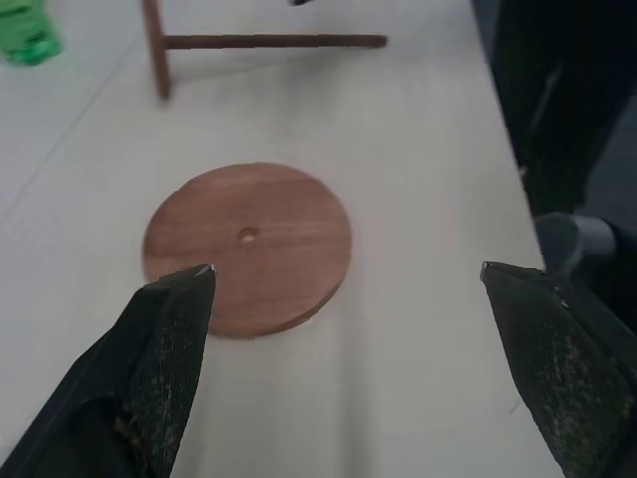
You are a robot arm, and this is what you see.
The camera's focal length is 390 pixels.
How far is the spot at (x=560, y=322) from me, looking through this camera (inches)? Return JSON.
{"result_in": 2.7}
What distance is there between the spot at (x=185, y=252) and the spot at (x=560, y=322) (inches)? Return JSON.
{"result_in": 9.1}
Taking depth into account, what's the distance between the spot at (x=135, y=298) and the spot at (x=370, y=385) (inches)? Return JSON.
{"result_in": 7.0}
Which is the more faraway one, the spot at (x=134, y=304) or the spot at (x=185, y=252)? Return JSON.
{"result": "spot at (x=185, y=252)"}
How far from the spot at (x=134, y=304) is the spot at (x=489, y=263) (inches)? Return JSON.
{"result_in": 3.3}
